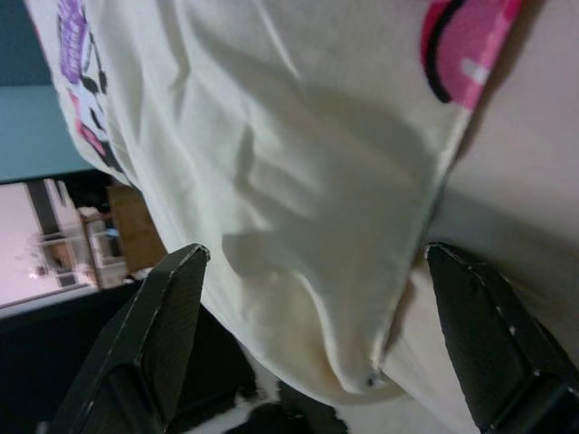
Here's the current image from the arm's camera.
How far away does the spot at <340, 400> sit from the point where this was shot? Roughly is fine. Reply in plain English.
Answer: The camera is separated from the spot at <340, 400> by 13 cm.
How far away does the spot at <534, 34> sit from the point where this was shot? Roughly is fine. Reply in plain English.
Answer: The camera is separated from the spot at <534, 34> by 7 cm.
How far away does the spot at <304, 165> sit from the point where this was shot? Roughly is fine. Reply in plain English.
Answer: The camera is separated from the spot at <304, 165> by 10 cm.
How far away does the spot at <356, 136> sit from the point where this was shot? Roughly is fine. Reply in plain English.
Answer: The camera is separated from the spot at <356, 136> by 9 cm.
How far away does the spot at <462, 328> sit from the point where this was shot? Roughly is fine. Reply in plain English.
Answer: The camera is separated from the spot at <462, 328> by 9 cm.
